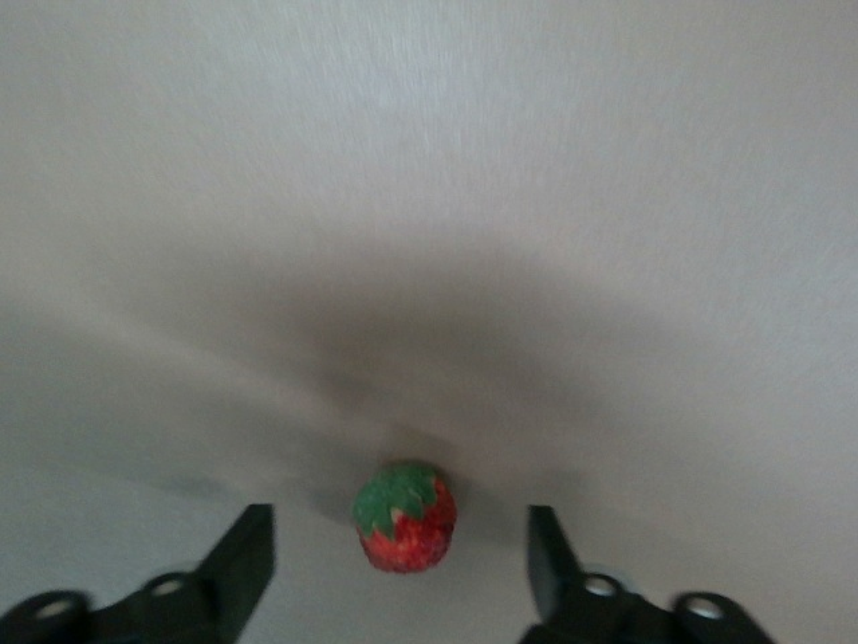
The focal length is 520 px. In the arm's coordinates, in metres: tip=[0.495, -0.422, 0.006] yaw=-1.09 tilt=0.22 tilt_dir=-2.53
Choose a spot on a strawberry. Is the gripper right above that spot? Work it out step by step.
Strawberry: at (404, 510)
Going straight down, the gripper lands at: (400, 524)
Gap right in the picture: about 0.002 m
Gap up in the picture: about 0.014 m
Picture right, in the arm's axes = (cos(yaw), sin(yaw)) = (cos(-1.09), sin(-1.09)) = (0.462, -0.887)
Picture up, in the arm's axes = (-sin(yaw), cos(yaw)) = (0.887, 0.462)
Move = gap right * picture right + gap up * picture up = 0.002 * (0.462, -0.887) + 0.014 * (0.887, 0.462) = (0.013, 0.005) m
Target = tip + move = (0.495, -0.422) + (0.013, 0.005) = (0.508, -0.417) m
Length of the move = sqrt(0.013^2 + 0.005^2) = 0.014 m
Lined up (within 0.02 m)? 0.014 < 0.02, so yes
